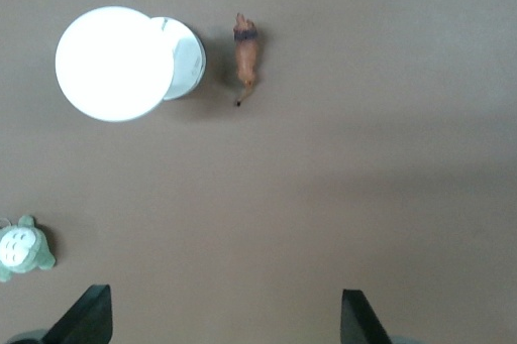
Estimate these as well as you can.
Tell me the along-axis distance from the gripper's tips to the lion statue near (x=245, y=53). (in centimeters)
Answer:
39.8 centimeters
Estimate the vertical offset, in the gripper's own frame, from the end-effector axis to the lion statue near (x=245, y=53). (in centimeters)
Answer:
up 18.1 centimeters
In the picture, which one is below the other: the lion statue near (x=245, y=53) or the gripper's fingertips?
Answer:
the gripper's fingertips
